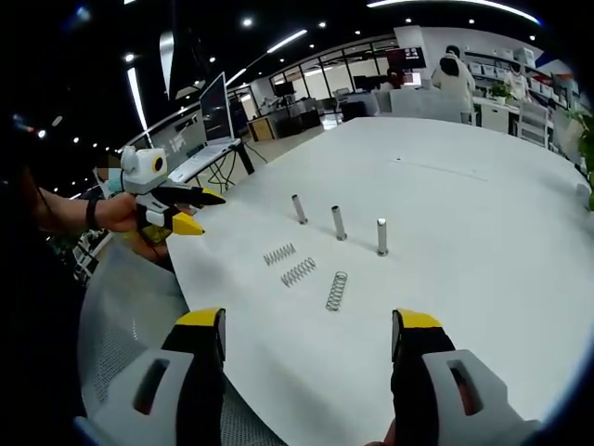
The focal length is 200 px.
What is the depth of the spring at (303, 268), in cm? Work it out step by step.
Physical span ~ 5.5 cm
Opposite edges: (283, 282), (314, 261)
Apparent span = sqrt((314 - 283)**2 + (282 - 261)**2) = 37 px
Depth = focal length * physical span / apparent span = 200 * 5.5 / 37 = 29.7 cm
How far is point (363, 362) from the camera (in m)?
0.161
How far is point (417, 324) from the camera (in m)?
0.068
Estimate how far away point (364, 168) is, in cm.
48.5
